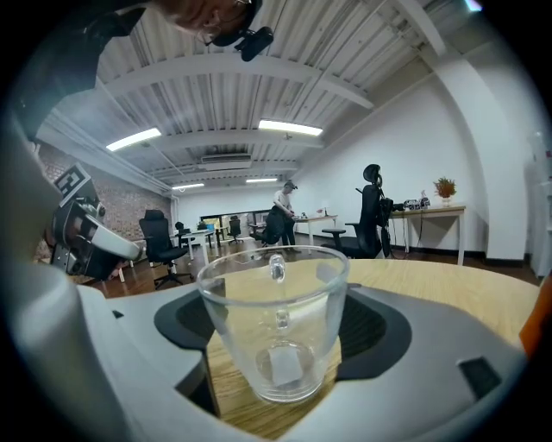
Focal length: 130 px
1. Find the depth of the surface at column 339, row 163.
280.6 centimeters
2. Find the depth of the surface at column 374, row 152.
190.4 centimeters
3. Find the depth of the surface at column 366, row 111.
173.4 centimeters
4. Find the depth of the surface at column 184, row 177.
406.7 centimeters
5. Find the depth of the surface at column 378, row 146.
180.0 centimeters
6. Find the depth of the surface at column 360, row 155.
220.4 centimeters
